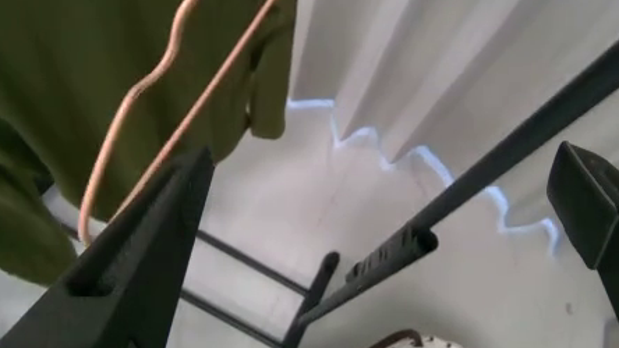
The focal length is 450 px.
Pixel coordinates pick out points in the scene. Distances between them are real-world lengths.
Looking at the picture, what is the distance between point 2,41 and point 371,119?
1.00 meters

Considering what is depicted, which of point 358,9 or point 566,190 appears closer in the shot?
point 566,190

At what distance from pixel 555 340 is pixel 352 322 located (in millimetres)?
622

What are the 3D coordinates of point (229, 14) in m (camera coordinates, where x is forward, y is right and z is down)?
(0.519, -0.090, -0.182)

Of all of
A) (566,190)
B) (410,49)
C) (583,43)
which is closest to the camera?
(566,190)

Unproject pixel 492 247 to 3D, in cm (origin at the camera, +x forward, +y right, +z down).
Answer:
(133.2, 56.0, 22.3)

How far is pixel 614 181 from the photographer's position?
0.17m

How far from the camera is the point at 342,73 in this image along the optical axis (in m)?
1.27

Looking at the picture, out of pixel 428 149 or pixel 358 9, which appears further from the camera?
pixel 428 149

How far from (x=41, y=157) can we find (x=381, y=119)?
0.93 meters

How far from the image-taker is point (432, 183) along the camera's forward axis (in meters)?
1.37

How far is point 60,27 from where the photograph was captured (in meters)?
0.41

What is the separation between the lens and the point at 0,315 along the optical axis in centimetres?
103.3

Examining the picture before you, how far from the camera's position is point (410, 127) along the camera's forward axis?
118.1 centimetres

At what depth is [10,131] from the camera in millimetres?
451

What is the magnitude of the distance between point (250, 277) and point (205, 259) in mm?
120

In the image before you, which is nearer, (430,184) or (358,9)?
(358,9)

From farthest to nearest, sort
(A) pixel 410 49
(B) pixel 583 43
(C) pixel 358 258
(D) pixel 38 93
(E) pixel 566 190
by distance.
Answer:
(C) pixel 358 258, (A) pixel 410 49, (B) pixel 583 43, (D) pixel 38 93, (E) pixel 566 190

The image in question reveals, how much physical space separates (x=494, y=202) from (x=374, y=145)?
0.43 meters

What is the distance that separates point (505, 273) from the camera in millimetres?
1304

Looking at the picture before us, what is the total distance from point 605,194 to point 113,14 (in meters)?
0.43

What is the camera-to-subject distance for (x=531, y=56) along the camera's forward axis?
923 millimetres

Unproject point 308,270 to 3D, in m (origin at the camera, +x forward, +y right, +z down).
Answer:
(1.186, 0.000, 0.253)
